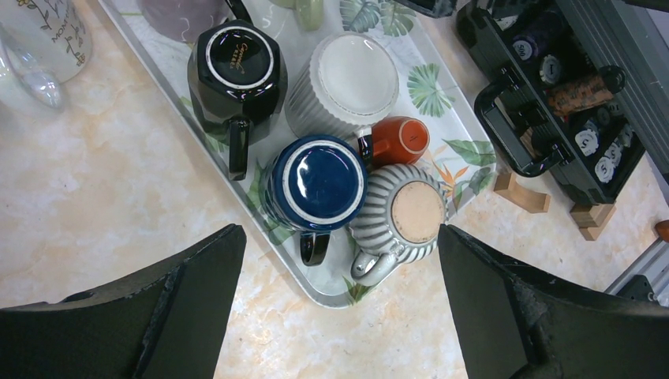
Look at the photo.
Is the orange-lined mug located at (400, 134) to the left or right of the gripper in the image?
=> right
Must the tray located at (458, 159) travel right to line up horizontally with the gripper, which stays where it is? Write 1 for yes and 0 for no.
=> 0
